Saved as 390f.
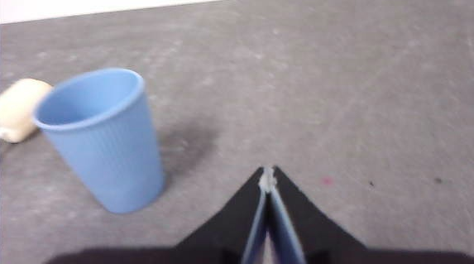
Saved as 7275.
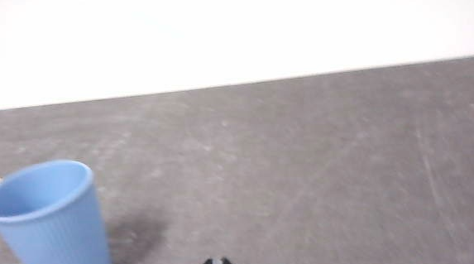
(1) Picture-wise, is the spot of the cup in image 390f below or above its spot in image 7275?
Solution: above
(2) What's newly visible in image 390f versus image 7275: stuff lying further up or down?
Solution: down
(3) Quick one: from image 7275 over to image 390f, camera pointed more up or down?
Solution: down
